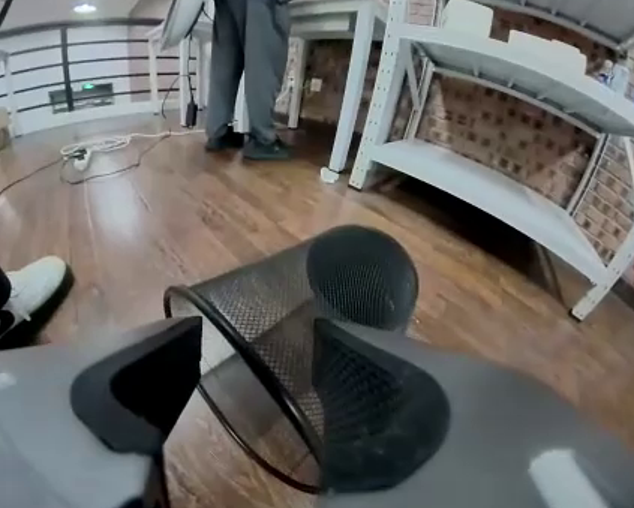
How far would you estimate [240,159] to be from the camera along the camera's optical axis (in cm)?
89.0

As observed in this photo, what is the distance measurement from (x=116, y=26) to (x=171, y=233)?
2.592m

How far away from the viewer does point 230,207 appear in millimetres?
596

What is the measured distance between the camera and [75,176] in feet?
1.724

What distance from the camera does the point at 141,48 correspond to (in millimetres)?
1220

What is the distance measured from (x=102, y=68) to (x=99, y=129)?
99.7 centimetres

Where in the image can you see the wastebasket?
[302, 313]

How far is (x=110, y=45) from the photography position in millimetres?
989

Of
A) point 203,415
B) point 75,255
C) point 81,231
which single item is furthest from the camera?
point 81,231

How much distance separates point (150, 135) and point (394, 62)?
132.0cm

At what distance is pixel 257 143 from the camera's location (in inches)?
35.39

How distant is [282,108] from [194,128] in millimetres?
731

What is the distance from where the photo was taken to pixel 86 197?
46.2 centimetres

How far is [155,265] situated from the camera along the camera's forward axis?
0.383 metres

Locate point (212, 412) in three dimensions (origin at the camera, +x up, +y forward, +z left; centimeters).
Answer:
(-20.8, 24.5, 11.9)

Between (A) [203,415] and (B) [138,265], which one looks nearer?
(A) [203,415]

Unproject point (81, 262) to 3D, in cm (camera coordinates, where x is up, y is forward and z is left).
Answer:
(-4.2, 31.6, 47.6)

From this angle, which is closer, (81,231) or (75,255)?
(75,255)

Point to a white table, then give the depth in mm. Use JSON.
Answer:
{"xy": [322, 12], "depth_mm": 627}
